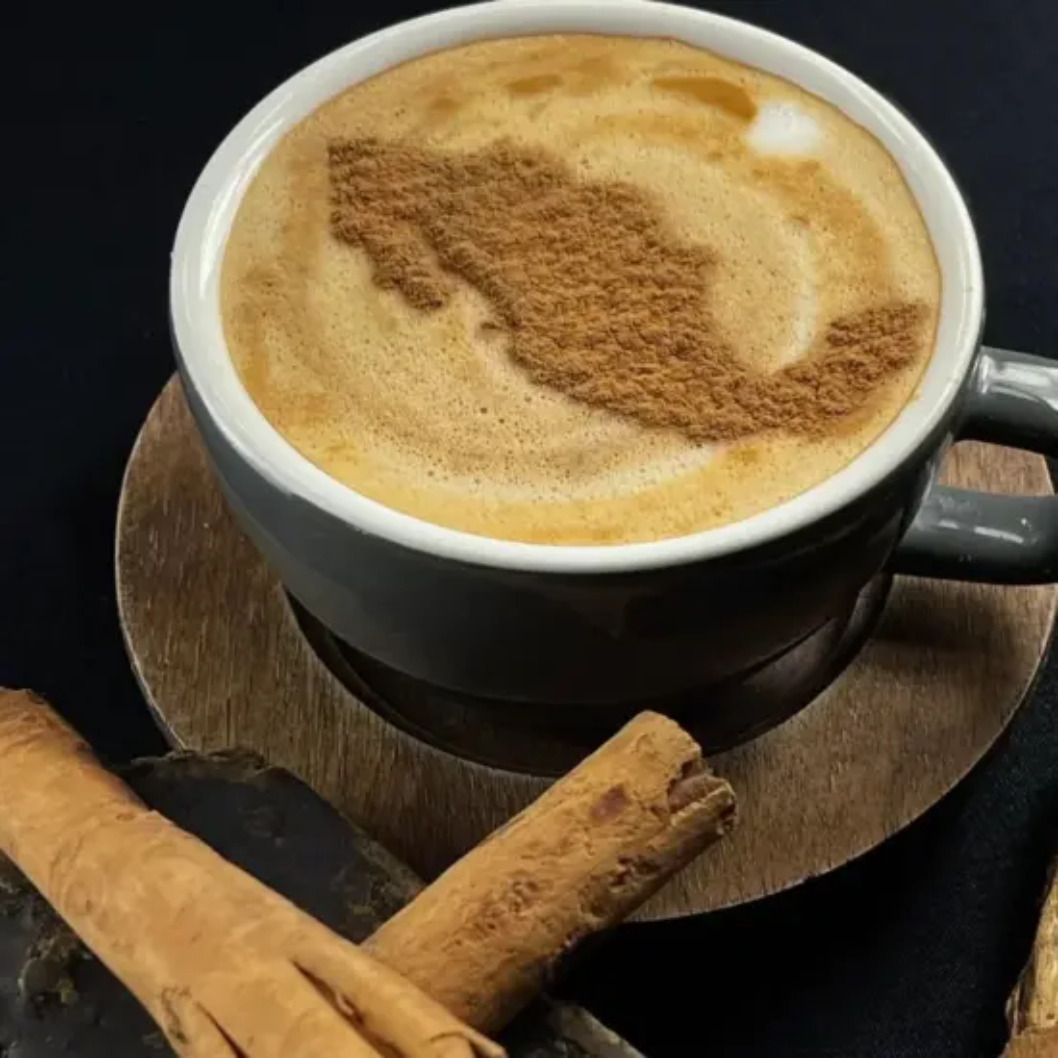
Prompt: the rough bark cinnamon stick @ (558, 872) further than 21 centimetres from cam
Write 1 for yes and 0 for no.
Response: 1

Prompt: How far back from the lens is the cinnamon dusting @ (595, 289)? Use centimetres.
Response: 34.4 centimetres

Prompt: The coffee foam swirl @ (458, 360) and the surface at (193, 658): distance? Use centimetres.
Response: 6.1 centimetres

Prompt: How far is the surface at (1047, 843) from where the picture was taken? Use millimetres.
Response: 378 millimetres

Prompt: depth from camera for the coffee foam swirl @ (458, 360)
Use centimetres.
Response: 33.9 centimetres

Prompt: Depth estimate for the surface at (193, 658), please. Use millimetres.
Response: 364 millimetres

